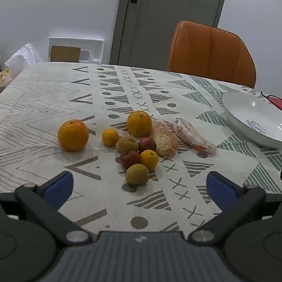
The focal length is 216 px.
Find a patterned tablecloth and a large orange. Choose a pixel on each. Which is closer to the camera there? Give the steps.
Patterned tablecloth: pixel (27, 114), depth ≈ 31.1 cm
Large orange: pixel (73, 135), depth ≈ 26.3 cm
Depths: 26.3 < 31.1
Closer: large orange
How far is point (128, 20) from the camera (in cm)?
160.5
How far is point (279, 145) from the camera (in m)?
0.344
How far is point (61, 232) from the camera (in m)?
0.060
